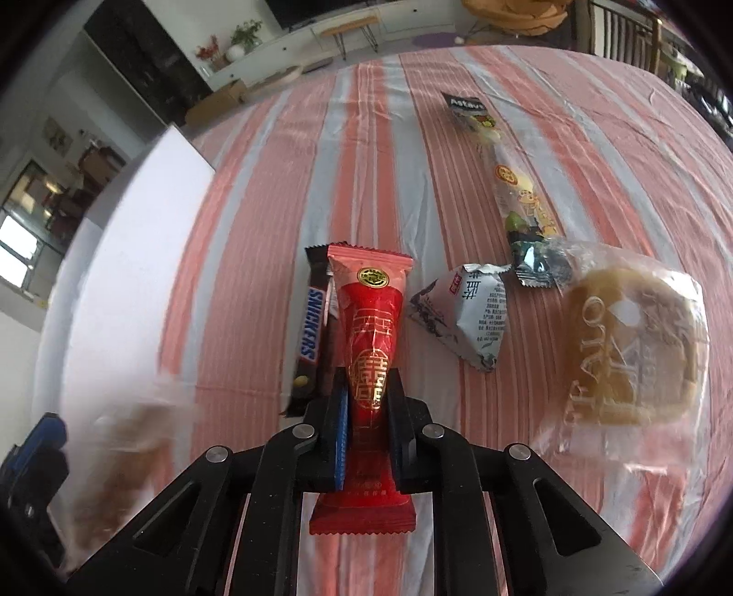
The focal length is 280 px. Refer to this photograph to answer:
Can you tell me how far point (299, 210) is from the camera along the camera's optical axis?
0.748 ft

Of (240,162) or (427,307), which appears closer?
(427,307)

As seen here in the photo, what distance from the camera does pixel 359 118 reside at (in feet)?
0.866

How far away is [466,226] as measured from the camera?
0.172m

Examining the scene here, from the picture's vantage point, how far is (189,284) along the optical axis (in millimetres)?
245

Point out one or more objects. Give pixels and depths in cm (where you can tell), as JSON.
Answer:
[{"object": "silver triangular packet", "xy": [467, 316], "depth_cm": 12.2}, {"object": "long cookie pack", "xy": [508, 169], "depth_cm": 15.7}, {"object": "red snack packet", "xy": [369, 321], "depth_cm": 11.7}, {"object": "bagged toast bread", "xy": [632, 349]}]

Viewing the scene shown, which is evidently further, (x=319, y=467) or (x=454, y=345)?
(x=454, y=345)

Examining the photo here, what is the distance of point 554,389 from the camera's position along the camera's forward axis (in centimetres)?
11.8

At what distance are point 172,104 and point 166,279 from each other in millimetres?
3408

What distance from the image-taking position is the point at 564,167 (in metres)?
0.164

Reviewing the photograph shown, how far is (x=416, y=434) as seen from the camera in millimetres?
80

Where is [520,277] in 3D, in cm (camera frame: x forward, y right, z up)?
(13.1, 8.3, 1.4)

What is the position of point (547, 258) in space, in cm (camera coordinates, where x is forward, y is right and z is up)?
(12.7, 9.9, 2.4)

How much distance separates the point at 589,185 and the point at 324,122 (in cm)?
28.5

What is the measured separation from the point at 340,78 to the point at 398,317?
423 mm

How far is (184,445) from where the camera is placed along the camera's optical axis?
0.175m

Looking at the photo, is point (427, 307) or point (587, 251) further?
point (427, 307)

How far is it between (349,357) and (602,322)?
105 mm
